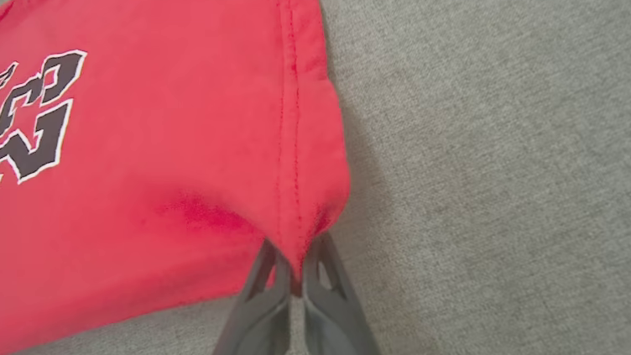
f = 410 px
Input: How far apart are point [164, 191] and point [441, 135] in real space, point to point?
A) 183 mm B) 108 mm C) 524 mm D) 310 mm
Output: B
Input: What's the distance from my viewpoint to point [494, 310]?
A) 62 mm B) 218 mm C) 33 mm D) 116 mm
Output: D
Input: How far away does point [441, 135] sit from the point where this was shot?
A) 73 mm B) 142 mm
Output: B
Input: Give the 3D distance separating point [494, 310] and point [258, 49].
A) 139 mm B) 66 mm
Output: A
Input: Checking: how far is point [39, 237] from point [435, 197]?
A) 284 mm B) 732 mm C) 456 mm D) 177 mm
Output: D
